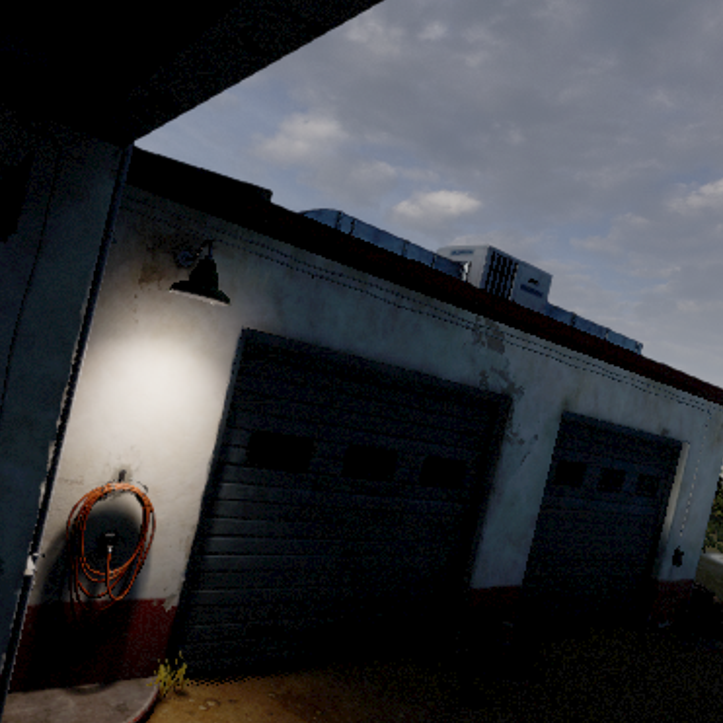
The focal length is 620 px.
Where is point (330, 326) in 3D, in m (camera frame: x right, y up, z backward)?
(-0.27, 0.32, -5.87)

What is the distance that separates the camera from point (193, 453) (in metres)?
5.25

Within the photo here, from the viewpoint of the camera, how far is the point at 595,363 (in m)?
8.31

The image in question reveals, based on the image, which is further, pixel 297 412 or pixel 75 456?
pixel 297 412

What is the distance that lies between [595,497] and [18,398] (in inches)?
307

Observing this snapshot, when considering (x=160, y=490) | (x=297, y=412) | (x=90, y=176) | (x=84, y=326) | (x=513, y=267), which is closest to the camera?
(x=90, y=176)

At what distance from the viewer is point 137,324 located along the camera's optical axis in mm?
4894

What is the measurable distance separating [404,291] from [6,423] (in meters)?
3.77

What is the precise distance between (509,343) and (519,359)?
272 millimetres

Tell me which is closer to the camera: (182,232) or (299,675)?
(182,232)

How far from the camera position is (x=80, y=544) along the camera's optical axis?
4689mm

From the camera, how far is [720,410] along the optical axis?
34.5ft

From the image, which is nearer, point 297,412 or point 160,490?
point 160,490

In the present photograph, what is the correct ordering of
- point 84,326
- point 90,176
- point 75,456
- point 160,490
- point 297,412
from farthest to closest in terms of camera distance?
point 297,412 → point 160,490 → point 75,456 → point 84,326 → point 90,176

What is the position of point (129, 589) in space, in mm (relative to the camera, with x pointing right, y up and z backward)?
(-1791, -1781, -4881)

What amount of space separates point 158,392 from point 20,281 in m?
1.59

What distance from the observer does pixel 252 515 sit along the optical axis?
581cm

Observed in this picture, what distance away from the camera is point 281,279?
5537 millimetres

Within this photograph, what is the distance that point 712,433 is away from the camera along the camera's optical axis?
10517 millimetres

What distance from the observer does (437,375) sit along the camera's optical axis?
6.70 metres

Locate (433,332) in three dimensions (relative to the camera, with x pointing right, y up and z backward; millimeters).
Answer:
(781, 302, -6599)

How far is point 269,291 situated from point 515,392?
3449 millimetres

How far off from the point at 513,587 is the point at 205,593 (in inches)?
163
